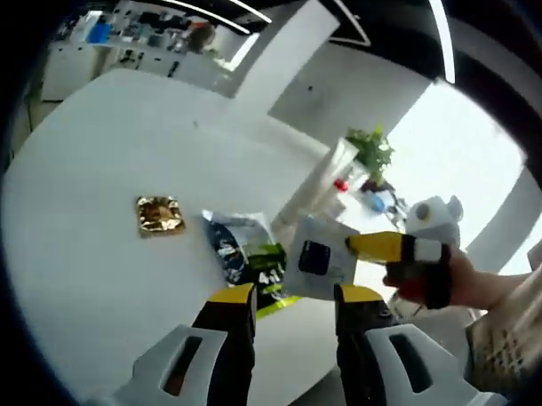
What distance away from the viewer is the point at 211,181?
327mm

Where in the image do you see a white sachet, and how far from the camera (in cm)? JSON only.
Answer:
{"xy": [319, 258], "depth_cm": 13.3}

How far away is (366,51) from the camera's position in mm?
2062

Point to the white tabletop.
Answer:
(92, 163)

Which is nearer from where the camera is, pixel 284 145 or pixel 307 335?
pixel 307 335

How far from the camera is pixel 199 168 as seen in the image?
332 mm

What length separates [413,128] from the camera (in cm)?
182.1

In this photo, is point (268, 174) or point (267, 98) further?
point (267, 98)

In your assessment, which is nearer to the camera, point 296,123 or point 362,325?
point 362,325

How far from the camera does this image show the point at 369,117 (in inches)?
88.94

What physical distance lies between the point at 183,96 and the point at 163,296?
0.704 m

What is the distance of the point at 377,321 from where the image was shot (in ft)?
0.196

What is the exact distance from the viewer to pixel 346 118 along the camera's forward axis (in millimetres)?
2476

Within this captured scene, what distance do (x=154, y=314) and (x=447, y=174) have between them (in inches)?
106.19

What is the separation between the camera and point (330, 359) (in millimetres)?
175

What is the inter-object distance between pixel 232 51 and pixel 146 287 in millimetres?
5065

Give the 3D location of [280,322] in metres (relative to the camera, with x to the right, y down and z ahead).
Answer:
(0.008, 0.144, 0.195)

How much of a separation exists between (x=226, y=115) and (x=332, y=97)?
2590 millimetres

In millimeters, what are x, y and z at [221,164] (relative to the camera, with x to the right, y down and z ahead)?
(-105, -80, 385)
